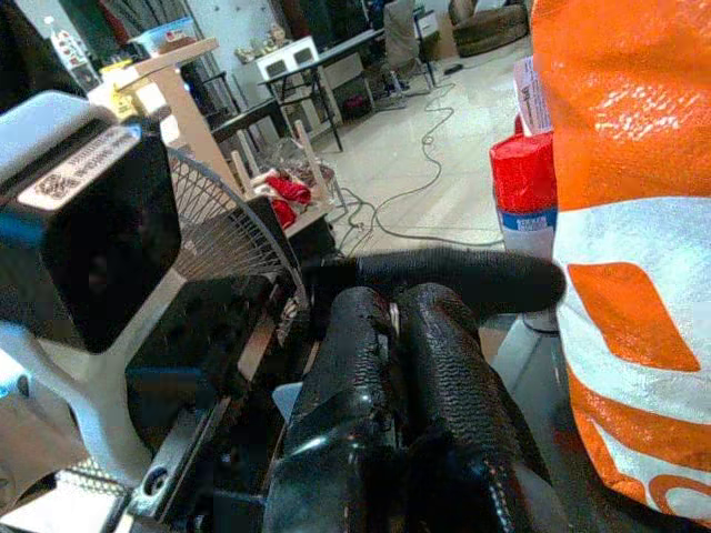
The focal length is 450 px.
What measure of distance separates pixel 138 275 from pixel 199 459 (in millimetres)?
45

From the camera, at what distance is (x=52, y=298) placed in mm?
85

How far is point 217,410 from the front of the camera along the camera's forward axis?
11.0cm

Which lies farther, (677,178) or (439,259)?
(677,178)

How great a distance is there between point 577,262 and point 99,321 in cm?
24.1

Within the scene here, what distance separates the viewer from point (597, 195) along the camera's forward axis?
0.224 meters

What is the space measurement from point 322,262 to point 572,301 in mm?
185

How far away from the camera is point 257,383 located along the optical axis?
5.06 inches

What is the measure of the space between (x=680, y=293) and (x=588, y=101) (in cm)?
9.9

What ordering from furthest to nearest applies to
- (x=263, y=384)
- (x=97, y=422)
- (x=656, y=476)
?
(x=656, y=476) > (x=263, y=384) > (x=97, y=422)

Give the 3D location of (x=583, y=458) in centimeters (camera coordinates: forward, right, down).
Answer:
(35.3, 18.2, 15.5)

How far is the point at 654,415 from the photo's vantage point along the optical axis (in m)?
0.248

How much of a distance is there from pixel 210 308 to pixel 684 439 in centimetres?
25.9

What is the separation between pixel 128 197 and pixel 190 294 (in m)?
0.042

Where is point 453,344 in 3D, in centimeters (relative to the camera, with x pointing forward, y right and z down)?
(7.1, 1.6, 1.3)

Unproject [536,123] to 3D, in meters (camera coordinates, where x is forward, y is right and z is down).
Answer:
(0.297, 0.120, -0.092)

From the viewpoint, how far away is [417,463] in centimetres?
6.0

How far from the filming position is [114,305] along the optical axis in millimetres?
100

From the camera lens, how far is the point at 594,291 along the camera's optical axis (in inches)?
9.88

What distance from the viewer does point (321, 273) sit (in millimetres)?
159

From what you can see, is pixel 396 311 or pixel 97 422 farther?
pixel 97 422

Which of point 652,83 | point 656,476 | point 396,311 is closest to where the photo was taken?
point 396,311

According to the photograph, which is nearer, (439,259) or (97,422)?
(97,422)
